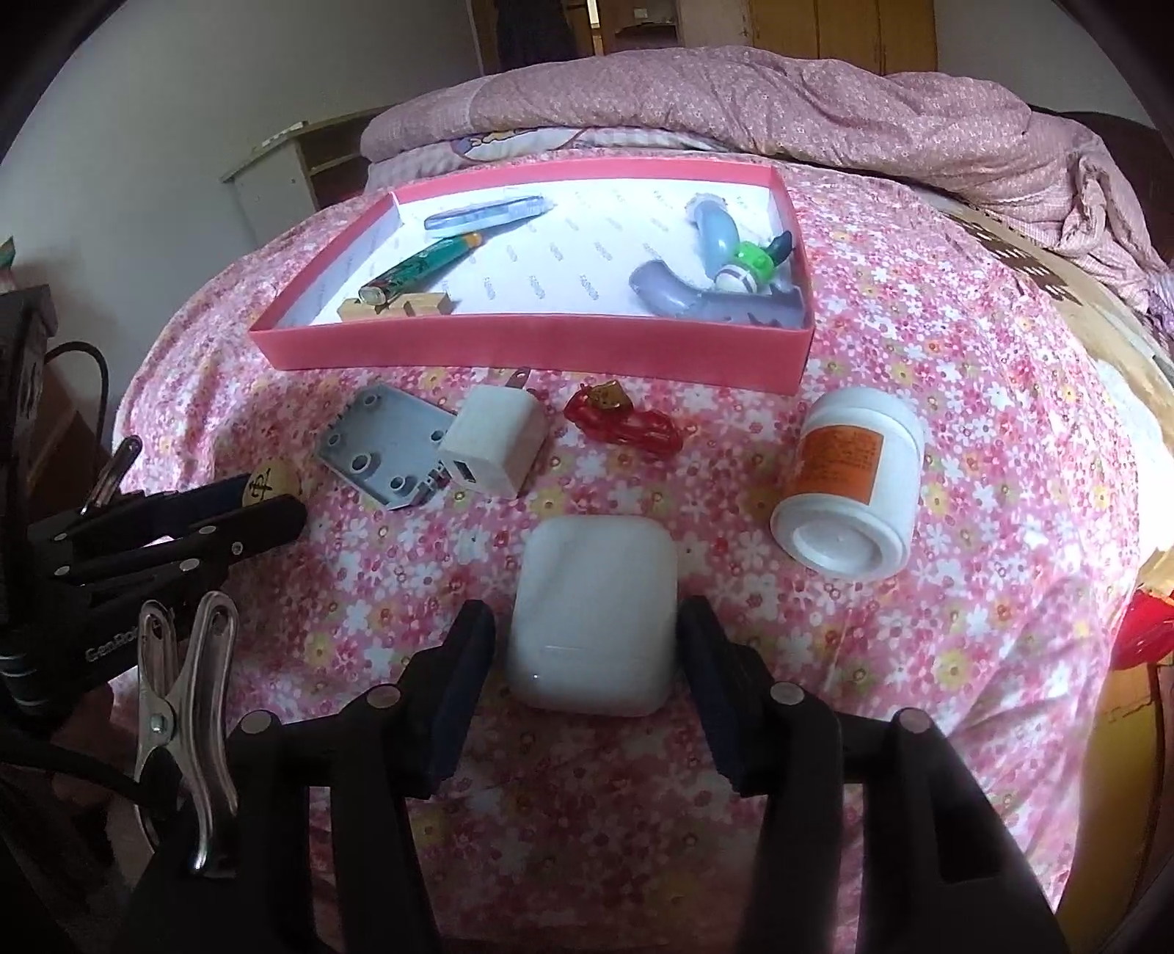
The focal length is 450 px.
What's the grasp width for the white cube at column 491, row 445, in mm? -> 29
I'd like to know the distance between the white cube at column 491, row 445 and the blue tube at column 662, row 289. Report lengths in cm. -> 9.8
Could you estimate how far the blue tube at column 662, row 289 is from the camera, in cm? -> 17.0
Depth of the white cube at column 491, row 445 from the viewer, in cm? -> 13.4
